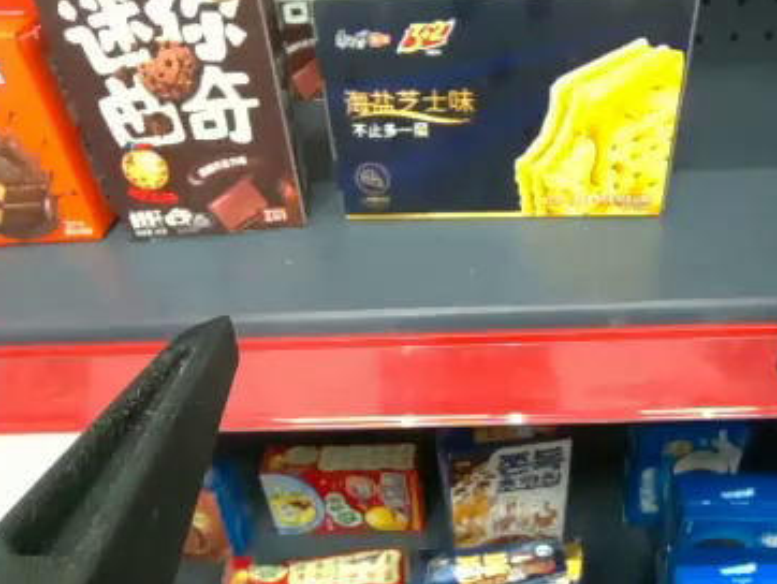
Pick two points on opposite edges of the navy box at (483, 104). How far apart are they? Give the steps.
Actual span ≈ 16.0 cm
Opposite edges: (327, 104), (679, 104)
Apparent span = 679 - 327 = 352 px
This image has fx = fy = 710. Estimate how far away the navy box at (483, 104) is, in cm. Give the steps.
Depth = focal length · actual span / apparent span = 710 · 16.0 / 352 = 32.3 cm
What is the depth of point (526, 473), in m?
0.594
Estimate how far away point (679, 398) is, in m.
0.302
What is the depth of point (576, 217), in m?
0.357
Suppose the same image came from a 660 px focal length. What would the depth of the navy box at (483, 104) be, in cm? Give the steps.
Depth = focal length · actual span / apparent span = 660 · 16.0 / 352 = 30.0 cm
